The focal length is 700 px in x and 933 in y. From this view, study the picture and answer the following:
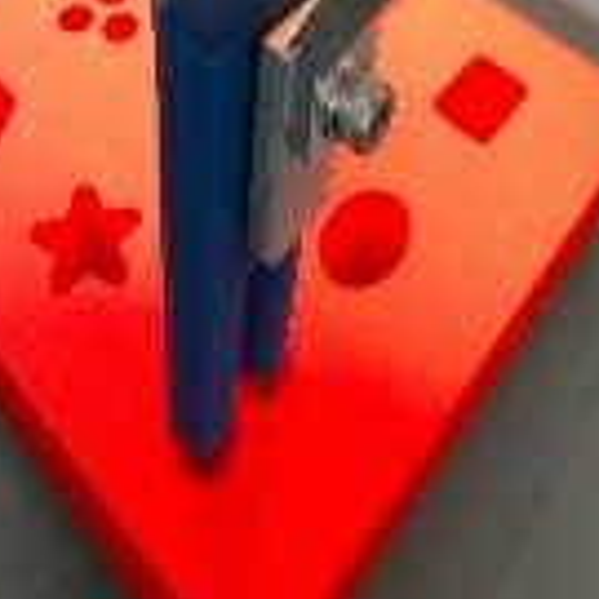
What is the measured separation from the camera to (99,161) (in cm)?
24.6

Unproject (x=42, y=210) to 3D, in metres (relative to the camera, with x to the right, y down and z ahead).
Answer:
(-0.089, -0.023, 0.232)

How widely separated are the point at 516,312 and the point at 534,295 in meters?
0.020

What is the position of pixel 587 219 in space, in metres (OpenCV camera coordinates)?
(0.109, -0.023, 0.284)

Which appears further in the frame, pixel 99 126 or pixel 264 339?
pixel 99 126

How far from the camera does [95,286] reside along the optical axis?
0.220 metres

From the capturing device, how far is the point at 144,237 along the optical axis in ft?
0.758

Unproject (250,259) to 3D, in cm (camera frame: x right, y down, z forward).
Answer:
(-1.1, -0.7, 15.4)

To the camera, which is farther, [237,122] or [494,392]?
[494,392]

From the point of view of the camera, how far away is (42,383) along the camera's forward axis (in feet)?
0.661

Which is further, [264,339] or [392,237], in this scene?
[392,237]

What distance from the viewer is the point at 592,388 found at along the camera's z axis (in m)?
0.284

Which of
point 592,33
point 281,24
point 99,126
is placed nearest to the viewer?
point 281,24

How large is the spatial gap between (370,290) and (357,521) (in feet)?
0.200

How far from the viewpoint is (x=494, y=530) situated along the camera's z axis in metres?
0.251

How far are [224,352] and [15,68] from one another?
15.9cm

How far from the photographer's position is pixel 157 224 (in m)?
0.234

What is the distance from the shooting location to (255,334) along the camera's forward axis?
191mm

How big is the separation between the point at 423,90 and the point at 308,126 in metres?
0.171

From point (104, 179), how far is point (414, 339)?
114mm

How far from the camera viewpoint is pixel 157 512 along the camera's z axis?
18.7 cm

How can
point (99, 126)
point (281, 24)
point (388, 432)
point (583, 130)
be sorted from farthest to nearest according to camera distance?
point (583, 130) > point (99, 126) > point (388, 432) > point (281, 24)

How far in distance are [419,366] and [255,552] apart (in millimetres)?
68
